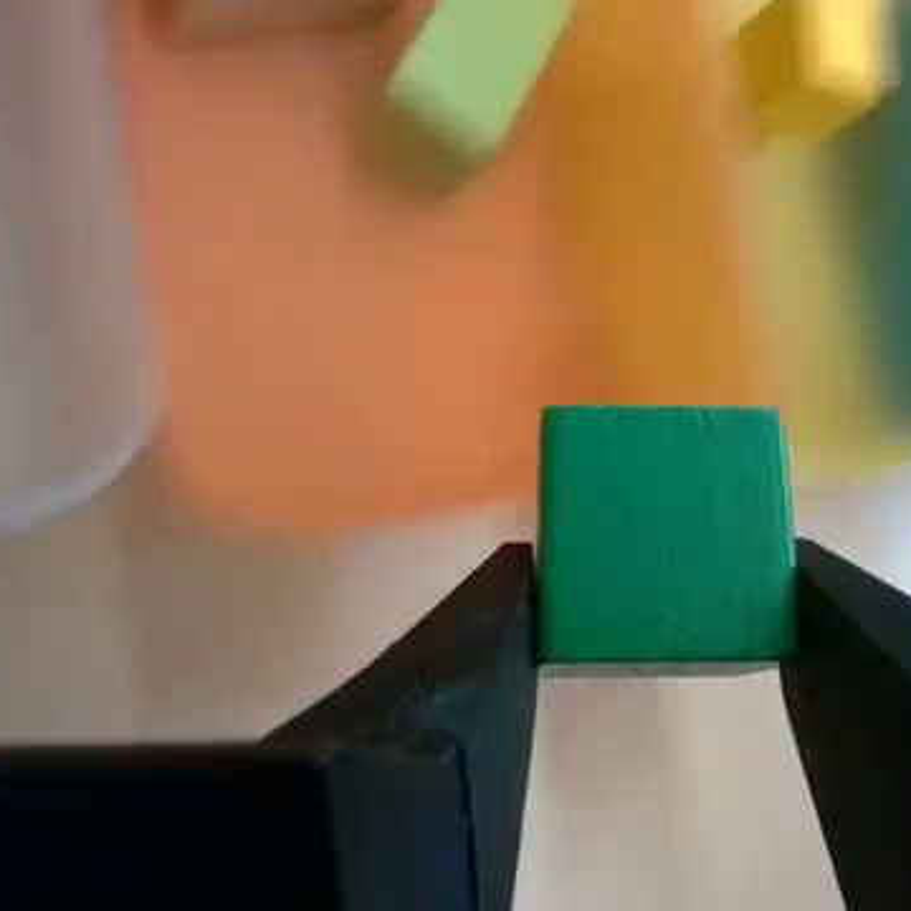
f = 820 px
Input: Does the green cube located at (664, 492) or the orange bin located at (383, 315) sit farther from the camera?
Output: orange bin
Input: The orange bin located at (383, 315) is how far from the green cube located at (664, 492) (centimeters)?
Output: 13.8
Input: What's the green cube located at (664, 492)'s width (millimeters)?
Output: 29
